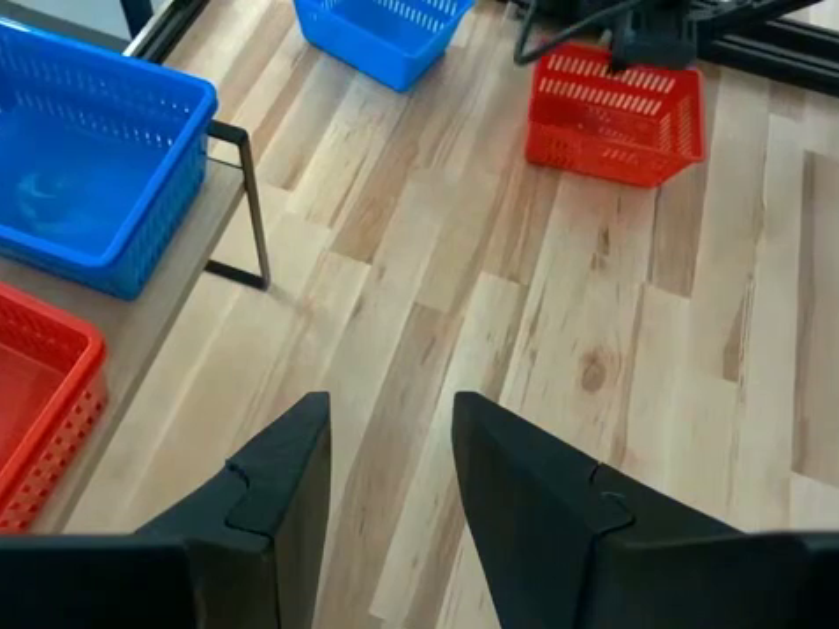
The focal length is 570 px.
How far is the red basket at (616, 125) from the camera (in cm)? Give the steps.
Real size ~ 15.7 cm
Edge pixels: (532, 98), (703, 135)
Size in the image = sqrt((703 - 532)**2 + (135 - 98)**2) = 175 px
Depth = focal length * real size / size in the image = 570 * 15.7 / 175 = 51.1 cm
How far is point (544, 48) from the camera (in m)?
0.516
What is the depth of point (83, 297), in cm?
29.5
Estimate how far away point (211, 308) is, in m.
0.461
